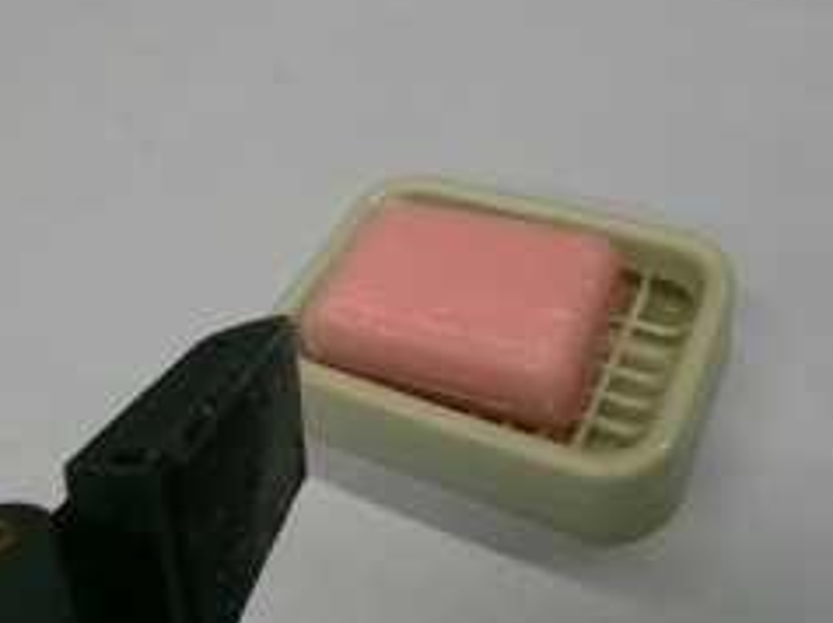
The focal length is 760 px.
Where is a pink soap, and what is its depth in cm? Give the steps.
Position in the image: (467, 295)
Edge pixels: (336, 265), (602, 341)
Apparent span = sqrt((602 - 336)^2 + (341 - 265)^2) = 277 px
True span: about 7.5 cm
Distance = focal length * true span / apparent span = 760 * 7.5 / 277 = 20.6 cm
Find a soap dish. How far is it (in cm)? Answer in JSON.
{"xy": [589, 477], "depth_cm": 17.8}
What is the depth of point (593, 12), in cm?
35.7
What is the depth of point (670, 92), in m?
0.313
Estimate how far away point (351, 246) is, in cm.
21.5
